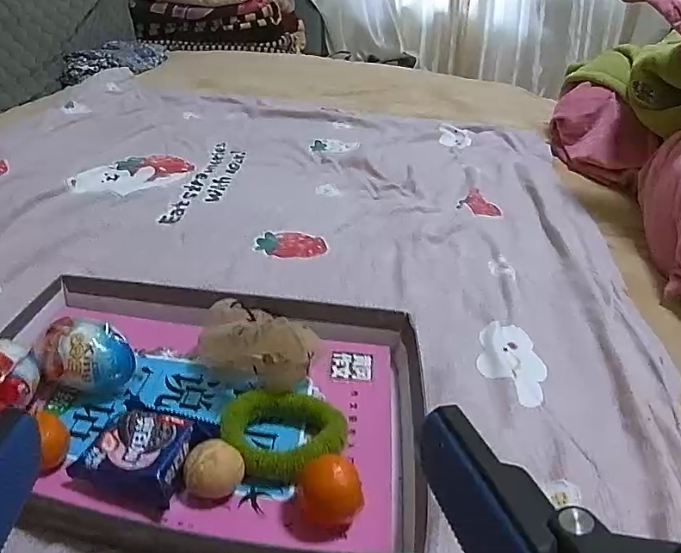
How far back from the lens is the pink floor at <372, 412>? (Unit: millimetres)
356 millimetres
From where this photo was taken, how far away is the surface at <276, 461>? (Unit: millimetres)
286 millimetres
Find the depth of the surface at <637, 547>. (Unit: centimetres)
7.3 centimetres
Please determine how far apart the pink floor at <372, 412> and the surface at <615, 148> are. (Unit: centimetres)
77.6 centimetres
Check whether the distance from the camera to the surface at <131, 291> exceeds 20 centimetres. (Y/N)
Y
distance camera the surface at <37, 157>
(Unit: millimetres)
683 millimetres
